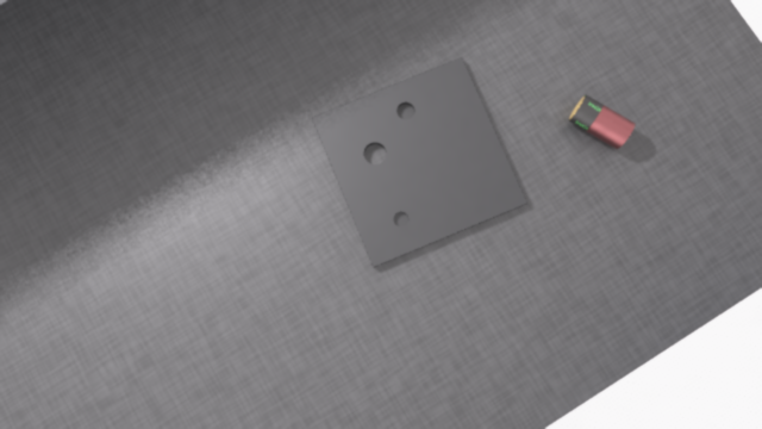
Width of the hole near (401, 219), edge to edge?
about 0.6 inches

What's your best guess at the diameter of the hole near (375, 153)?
about 1.0 inches

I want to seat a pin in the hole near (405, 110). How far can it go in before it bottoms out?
about 0.3 inches

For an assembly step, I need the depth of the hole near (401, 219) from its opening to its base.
about 0.2 inches

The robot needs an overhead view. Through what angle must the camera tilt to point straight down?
about 7 deg

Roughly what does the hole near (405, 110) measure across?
about 0.8 inches

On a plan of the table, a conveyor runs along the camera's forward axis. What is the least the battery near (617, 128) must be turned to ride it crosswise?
about 32 deg

